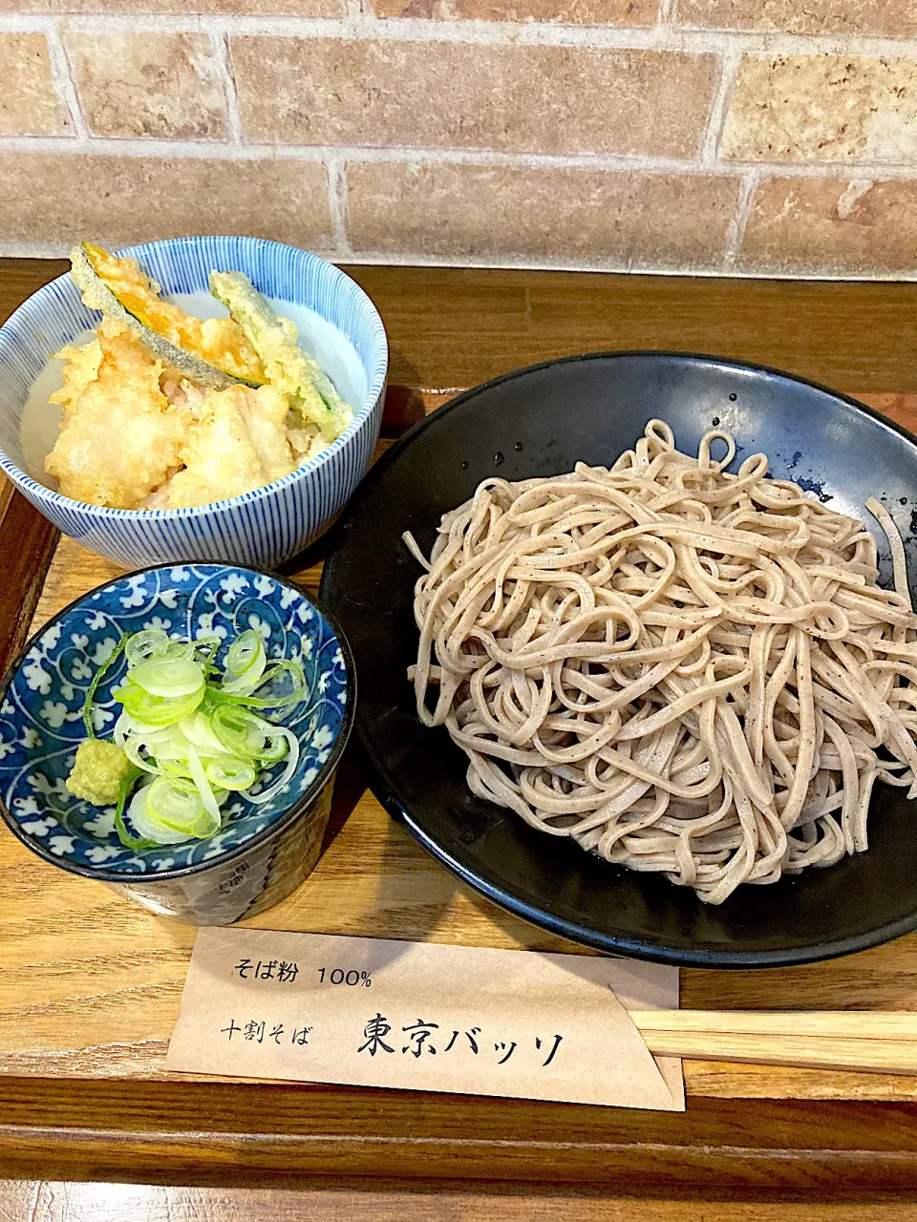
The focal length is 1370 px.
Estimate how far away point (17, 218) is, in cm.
54.5
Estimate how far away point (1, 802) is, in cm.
33.6
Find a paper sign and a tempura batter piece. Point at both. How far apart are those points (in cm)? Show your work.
Paper sign: at (424, 1017), depth: about 35.6 cm
Tempura batter piece: at (114, 424), depth: about 40.9 cm
Gap in the image plane: about 18.7 cm
Depth gap = 40.9 - 35.6 = 5.3 cm
Distance = sqrt(gap in the image plane^2 + depth gap^2) = sqrt(18.7^2 + 5.3^2) = 19.4 cm
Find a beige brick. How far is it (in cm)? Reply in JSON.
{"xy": [471, 95], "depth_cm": 49.8}
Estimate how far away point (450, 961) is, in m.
0.37
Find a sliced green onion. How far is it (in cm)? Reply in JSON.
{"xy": [196, 731], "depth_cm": 35.7}
